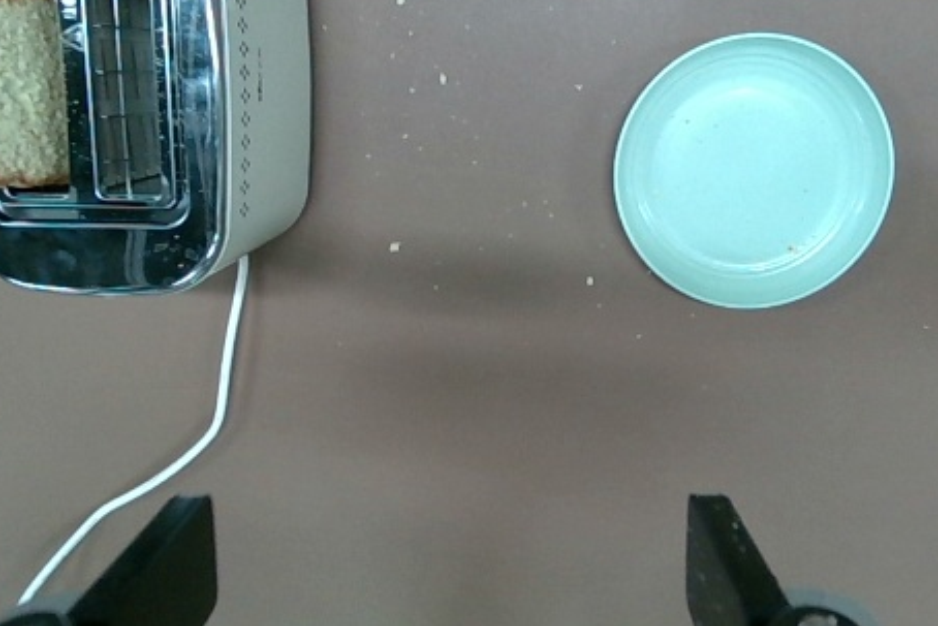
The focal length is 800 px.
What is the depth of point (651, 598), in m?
0.650
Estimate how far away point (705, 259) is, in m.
0.592
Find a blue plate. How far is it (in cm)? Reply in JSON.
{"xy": [753, 168], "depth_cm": 58.1}
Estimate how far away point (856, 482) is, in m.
0.624
